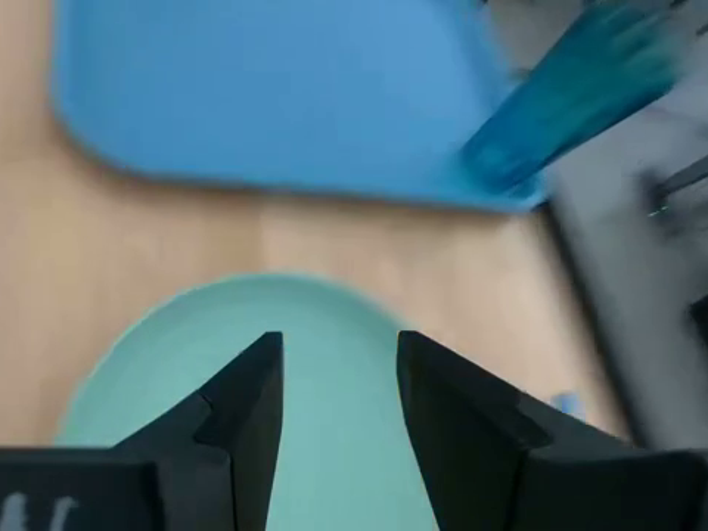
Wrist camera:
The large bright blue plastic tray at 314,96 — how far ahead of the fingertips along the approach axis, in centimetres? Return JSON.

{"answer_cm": 34.0}

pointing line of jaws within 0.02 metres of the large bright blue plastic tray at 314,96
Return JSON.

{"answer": false}

